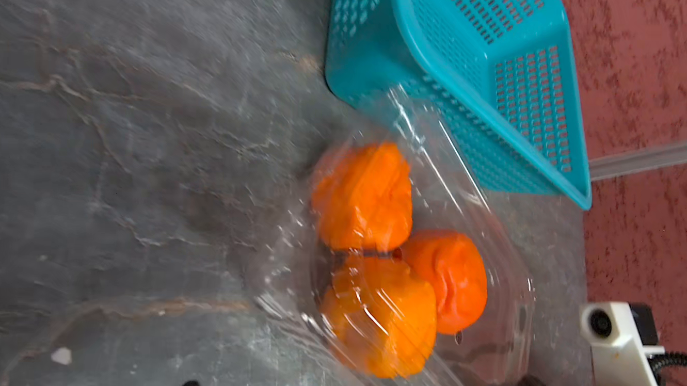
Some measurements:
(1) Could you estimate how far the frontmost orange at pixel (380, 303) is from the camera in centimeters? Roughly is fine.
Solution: 20 centimetres
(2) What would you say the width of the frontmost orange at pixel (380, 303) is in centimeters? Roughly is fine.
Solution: 7 centimetres
